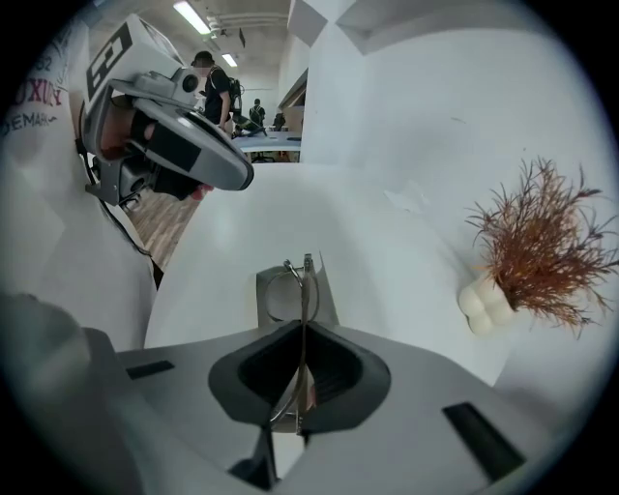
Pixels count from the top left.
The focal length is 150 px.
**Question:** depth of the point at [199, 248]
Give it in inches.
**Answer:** 8.5

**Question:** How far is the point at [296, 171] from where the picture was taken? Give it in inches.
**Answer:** 18.8

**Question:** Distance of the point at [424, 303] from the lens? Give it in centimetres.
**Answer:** 18.5

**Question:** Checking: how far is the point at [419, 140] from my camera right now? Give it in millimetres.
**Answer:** 311

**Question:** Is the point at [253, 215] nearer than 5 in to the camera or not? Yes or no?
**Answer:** no

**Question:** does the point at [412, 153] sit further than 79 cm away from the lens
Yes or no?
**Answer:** no

